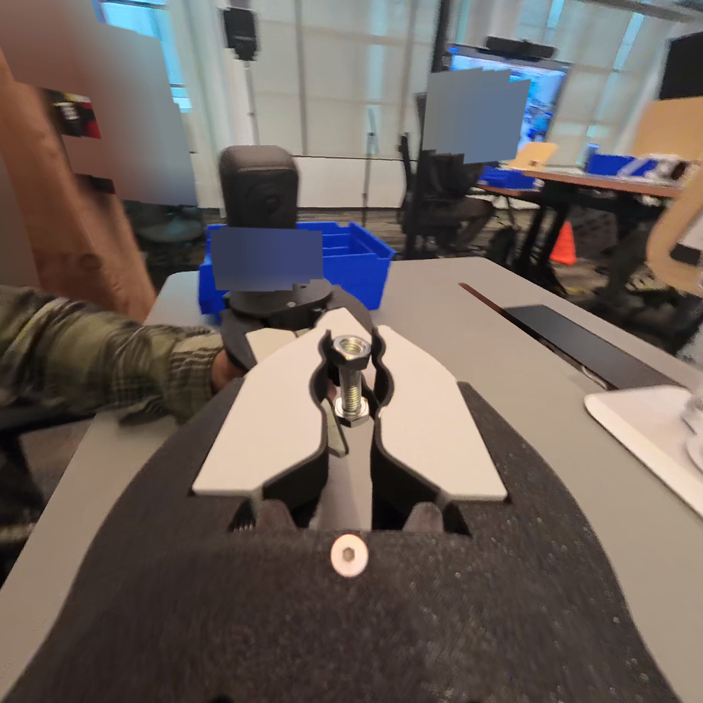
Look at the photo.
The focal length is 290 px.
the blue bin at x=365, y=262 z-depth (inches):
17.6
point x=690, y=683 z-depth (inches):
6.6
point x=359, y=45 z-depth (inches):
151.0
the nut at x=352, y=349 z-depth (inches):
5.0
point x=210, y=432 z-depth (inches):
3.0
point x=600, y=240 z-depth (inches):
91.3
